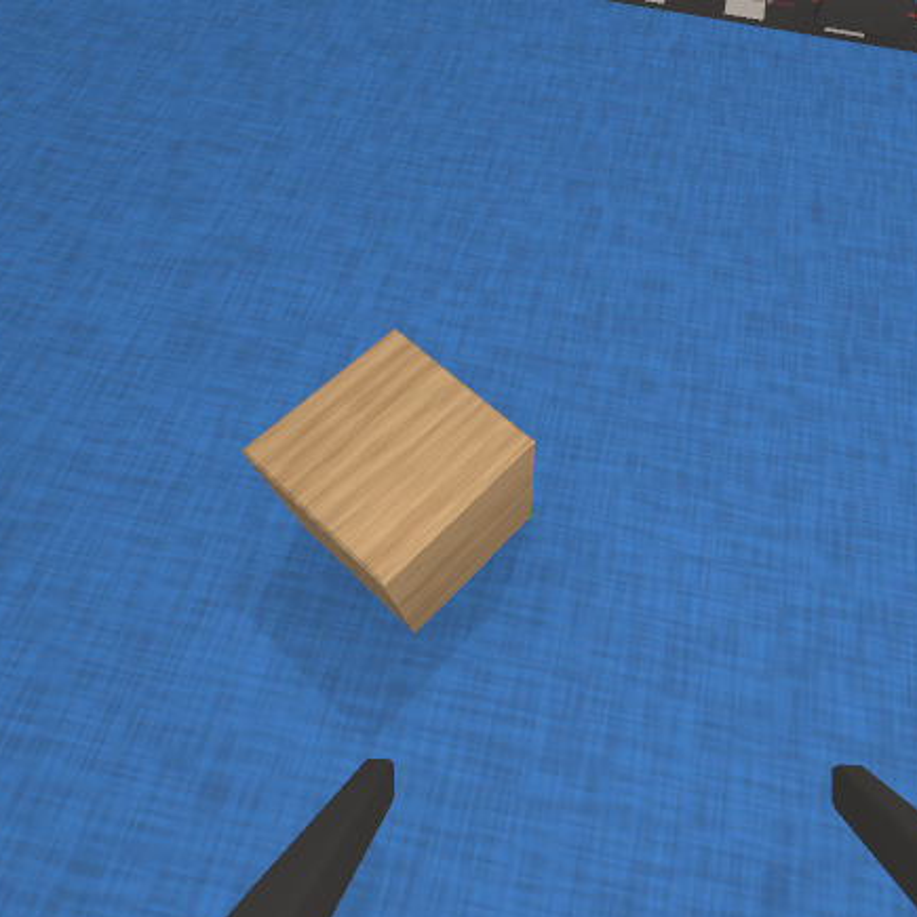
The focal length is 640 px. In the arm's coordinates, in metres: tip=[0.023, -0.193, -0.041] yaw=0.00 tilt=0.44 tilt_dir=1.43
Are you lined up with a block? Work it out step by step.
Block: at (401, 475)
Spot straight below the gripper: (593, 782)
Gap right in the picture ≈ -0.047 m
Gap up in the picture ≈ 0.062 m
Picture right, in the arm's axes = (cos(yaw), sin(yaw)) = (cos(0.00), sin(0.00)) = (1.000, 0.000)
Picture up, in the arm's axes = (-sin(yaw), cos(yaw)) = (0.000, 1.000)
Move = gap right × picture right + gap up × picture up = -0.047 × (1.000, 0.000) + 0.062 × (0.000, 1.000) = (-0.047, 0.062) m
Target = tip + move = (0.023, -0.193) + (-0.047, 0.062) = (-0.024, -0.131) m
Distance to move = √((-0.047)² + 0.062²) = 0.078 m
Lined up (within 0.02 m)? 0.078 ≥ 0.02, so no
